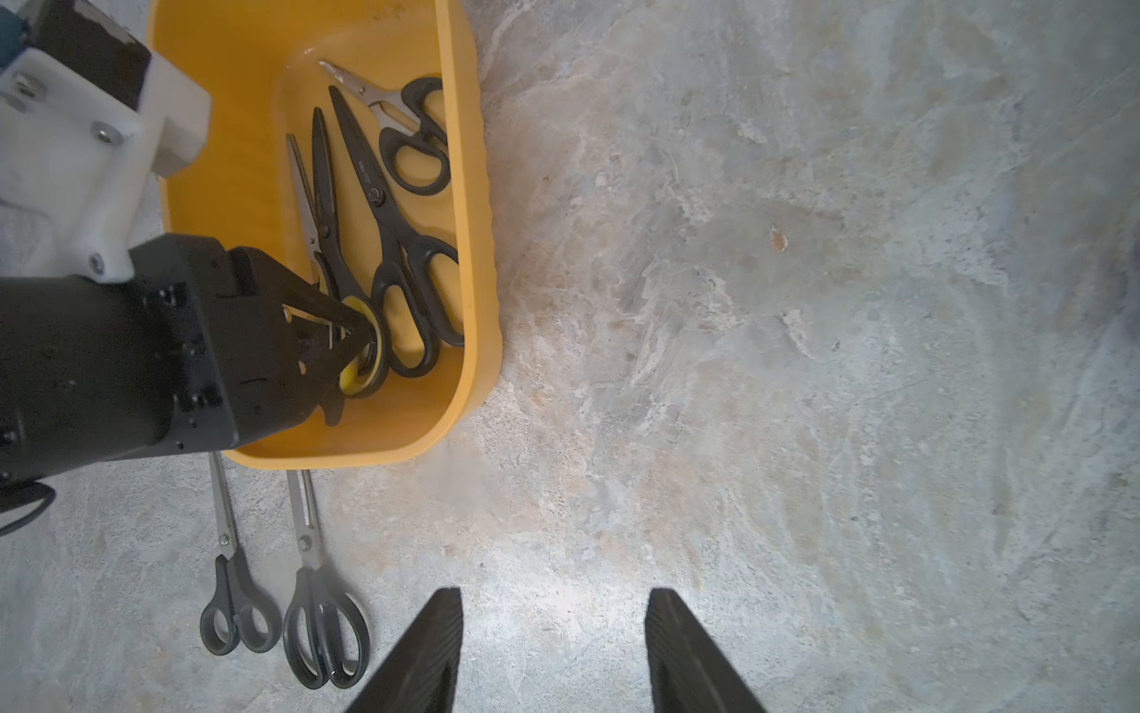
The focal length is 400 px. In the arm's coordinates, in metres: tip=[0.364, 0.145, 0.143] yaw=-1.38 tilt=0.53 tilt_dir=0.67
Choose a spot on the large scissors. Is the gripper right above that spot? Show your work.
Large scissors: at (405, 100)
Going straight down, the gripper lands at: (615, 476)
Gap right in the picture ~ -0.125 m
Gap up in the picture ~ 0.202 m
Picture right, in the arm's axes = (cos(yaw), sin(yaw)) = (cos(-1.38), sin(-1.38)) = (0.190, -0.982)
Picture up, in the arm's axes = (-sin(yaw), cos(yaw)) = (0.982, 0.190)
Move = gap right * picture right + gap up * picture up = -0.125 * (0.190, -0.982) + 0.202 * (0.982, 0.190) = (0.175, 0.161) m
Goal = tip + move = (0.364, 0.145) + (0.175, 0.161) = (0.539, 0.306) m
Length of the move = sqrt(0.175**2 + 0.161**2) = 0.238 m
Lined up (within 0.02 m)? 0.238 >= 0.02, so no
